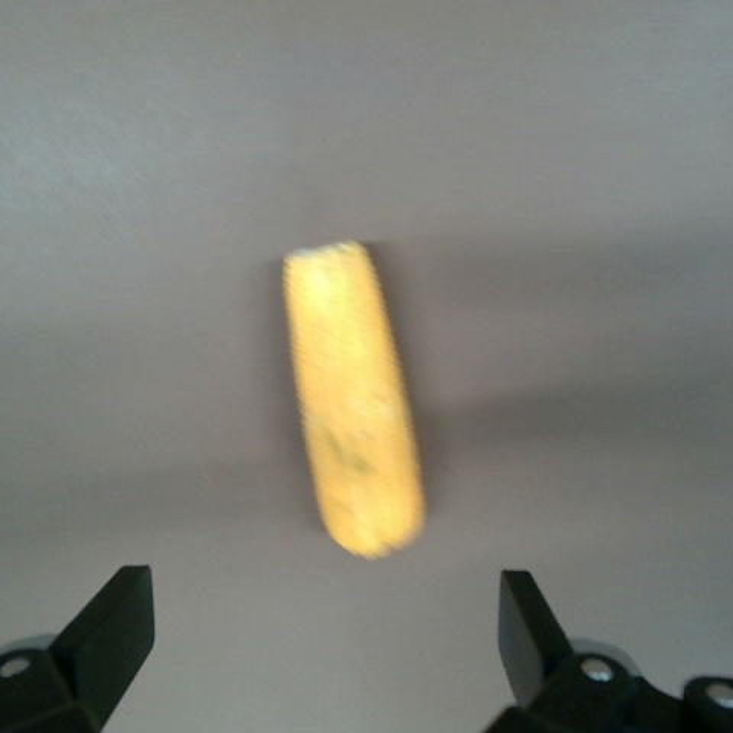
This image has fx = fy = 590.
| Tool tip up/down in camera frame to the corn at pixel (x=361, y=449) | Up |
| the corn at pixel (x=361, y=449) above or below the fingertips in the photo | Above |
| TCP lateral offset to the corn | Right by 8 mm |
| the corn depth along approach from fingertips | 109 mm |
